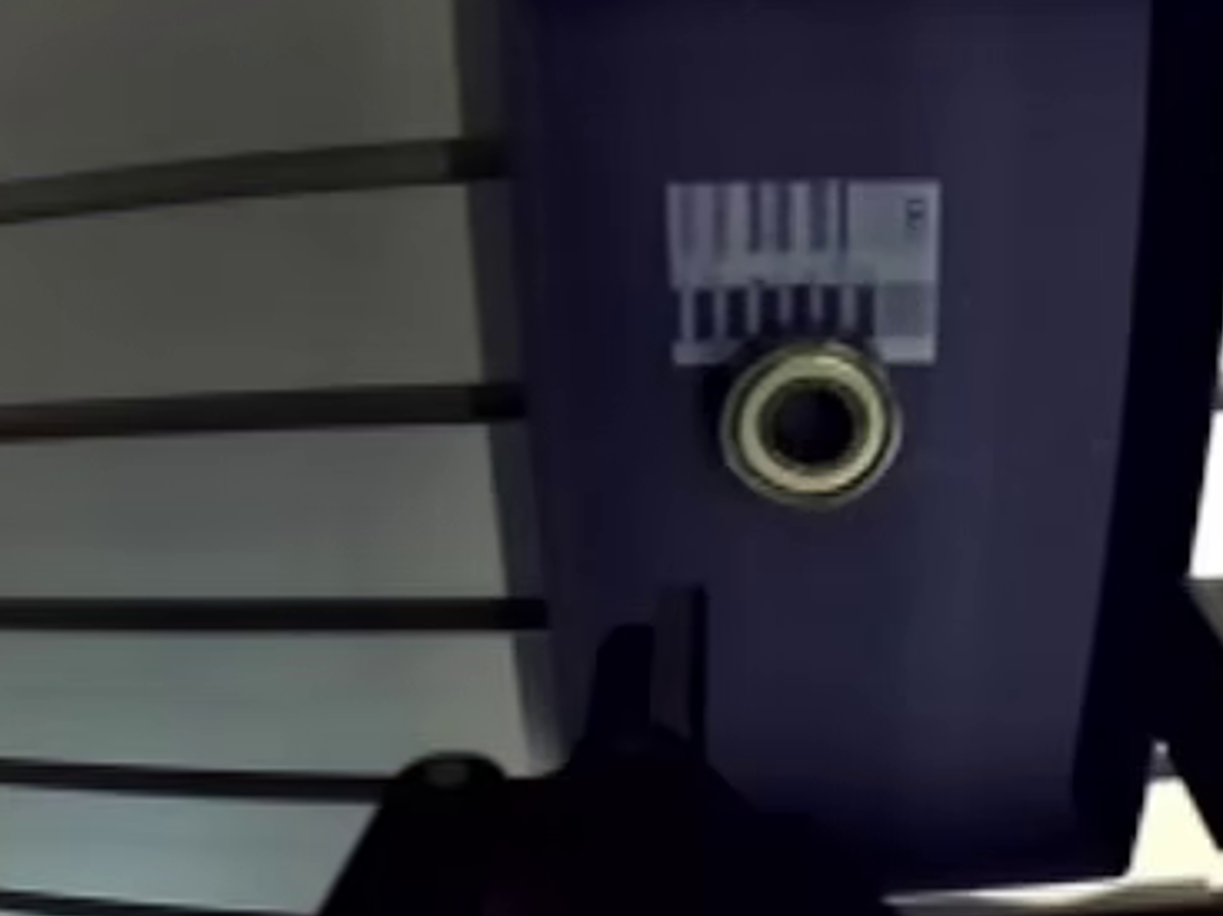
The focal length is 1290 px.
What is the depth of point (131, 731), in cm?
29.2
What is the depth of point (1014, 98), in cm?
22.3
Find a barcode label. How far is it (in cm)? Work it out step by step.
Position in the image: (808, 261)
Edges: (671, 273), (938, 273)
Apparent size = 938 − 671 = 267 px
True size ≈ 5.0 cm
Depth = focal length × true size ÷ apparent size = 1290 × 5.0 ÷ 267 = 24.2 cm
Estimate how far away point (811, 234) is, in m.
0.234
